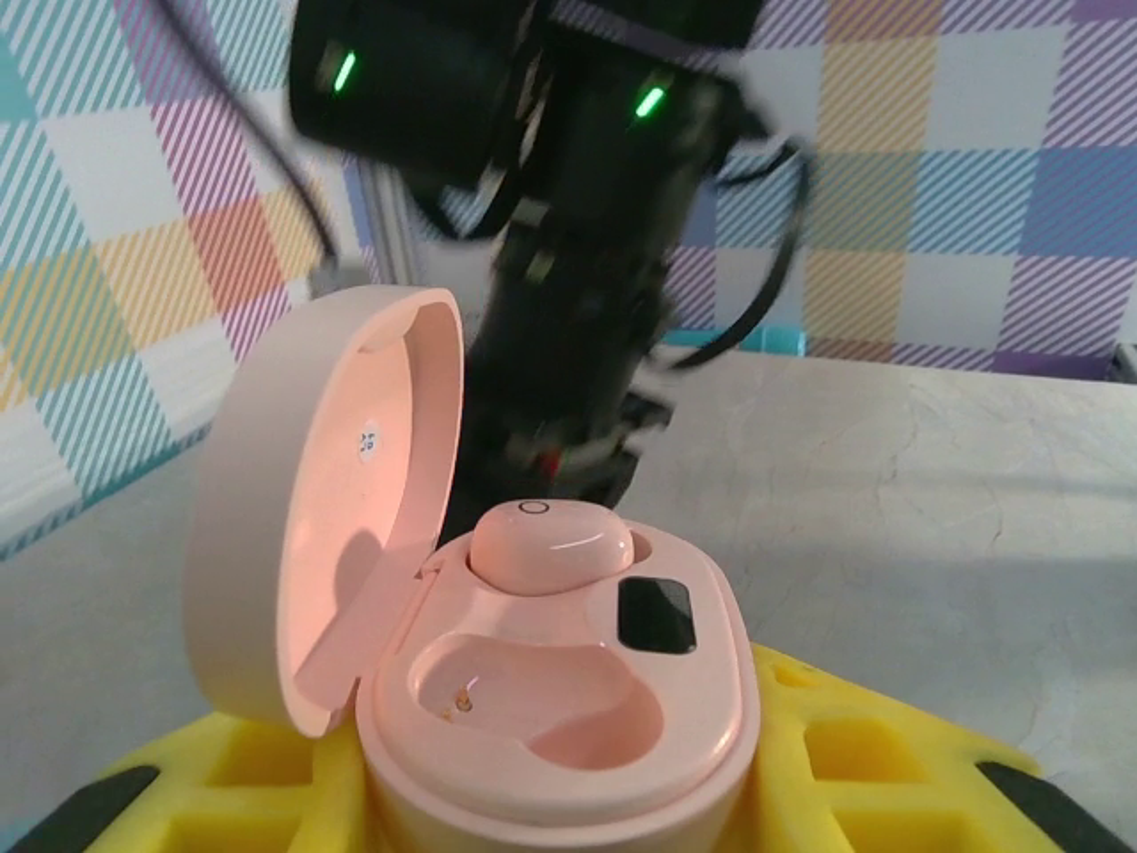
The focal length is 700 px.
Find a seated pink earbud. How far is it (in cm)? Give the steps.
Position in the image: (535, 546)
Endpoints: (471, 548), (633, 548)
Span in the image = 633 − 471 = 162 px
Physical span ≈ 2.0 cm
Distance from the camera = focal length × physical span / span in the image = 700 × 2.0 / 162 = 8.6 cm
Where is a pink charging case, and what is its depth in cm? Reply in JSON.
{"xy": [519, 727], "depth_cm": 6.5}
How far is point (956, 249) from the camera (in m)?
0.619
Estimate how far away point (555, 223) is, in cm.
20.7
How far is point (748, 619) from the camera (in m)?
0.358
